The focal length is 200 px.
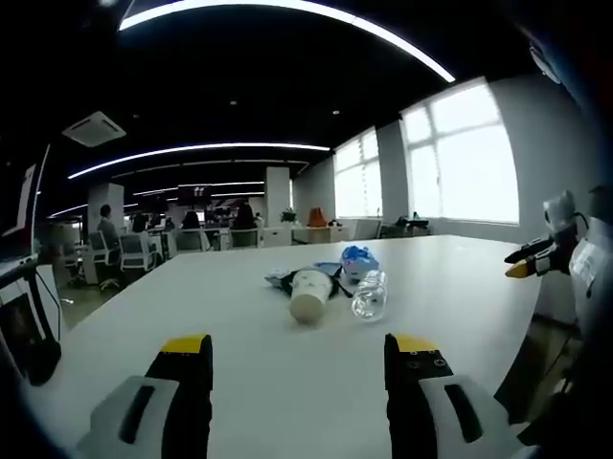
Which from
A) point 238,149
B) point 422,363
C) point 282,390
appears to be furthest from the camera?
point 238,149

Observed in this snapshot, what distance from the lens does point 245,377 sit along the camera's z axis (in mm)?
183

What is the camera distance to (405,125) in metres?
2.607

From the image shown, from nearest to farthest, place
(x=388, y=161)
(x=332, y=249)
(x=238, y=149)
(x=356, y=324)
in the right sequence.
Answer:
1. (x=356, y=324)
2. (x=332, y=249)
3. (x=388, y=161)
4. (x=238, y=149)

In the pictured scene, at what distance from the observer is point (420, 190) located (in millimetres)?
2592

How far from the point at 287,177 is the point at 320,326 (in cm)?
568.0

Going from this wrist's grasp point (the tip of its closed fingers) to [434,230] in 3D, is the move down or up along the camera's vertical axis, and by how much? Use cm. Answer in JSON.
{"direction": "up", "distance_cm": 21.2}

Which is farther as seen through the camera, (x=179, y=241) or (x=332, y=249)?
(x=179, y=241)

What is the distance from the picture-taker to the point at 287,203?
18.645ft

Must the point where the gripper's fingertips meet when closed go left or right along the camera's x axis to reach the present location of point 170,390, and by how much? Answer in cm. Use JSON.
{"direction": "left", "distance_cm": 4.6}

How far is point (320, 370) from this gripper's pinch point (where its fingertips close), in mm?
120

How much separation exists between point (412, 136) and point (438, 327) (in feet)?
10.681

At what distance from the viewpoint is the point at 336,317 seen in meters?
0.324

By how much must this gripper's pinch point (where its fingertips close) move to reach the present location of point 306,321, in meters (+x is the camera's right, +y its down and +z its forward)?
(0.006, 0.078, 0.190)

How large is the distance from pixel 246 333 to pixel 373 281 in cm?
22.2

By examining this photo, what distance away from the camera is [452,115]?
168.8 centimetres

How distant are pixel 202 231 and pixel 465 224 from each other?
3.364 metres

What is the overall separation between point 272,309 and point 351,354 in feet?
0.608

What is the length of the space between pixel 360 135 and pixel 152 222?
4.580 meters

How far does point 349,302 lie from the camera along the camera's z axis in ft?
1.251

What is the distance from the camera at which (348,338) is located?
25.8cm

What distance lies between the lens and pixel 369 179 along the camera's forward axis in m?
3.824

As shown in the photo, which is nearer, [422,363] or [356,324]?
[422,363]

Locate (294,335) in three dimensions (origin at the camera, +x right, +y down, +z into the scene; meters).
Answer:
(-0.014, 0.135, 0.277)

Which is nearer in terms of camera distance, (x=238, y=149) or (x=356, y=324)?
(x=356, y=324)

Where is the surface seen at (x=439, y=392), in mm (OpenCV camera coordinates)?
(49, 54, 46)

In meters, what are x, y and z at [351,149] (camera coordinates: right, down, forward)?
(1.105, -2.189, 4.341)
